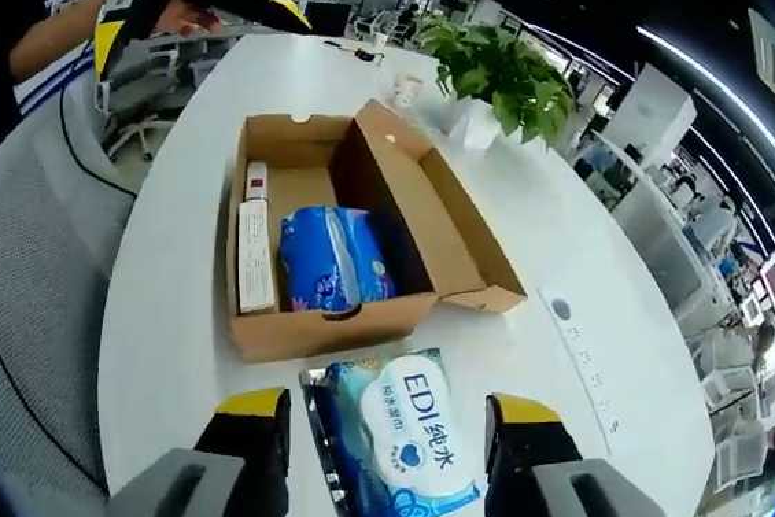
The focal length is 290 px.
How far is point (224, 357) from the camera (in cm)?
22.1
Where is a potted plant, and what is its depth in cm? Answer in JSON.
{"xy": [509, 91], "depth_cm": 48.2}
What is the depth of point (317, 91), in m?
0.622
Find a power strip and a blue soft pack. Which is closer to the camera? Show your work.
Power strip: pixel (583, 351), depth ~ 34.9 cm
Blue soft pack: pixel (336, 270), depth ~ 23.9 cm
Comparison: 23.9 < 34.9
Answer: blue soft pack
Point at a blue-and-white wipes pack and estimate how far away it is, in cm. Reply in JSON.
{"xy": [399, 449], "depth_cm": 15.9}
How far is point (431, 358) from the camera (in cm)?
22.7
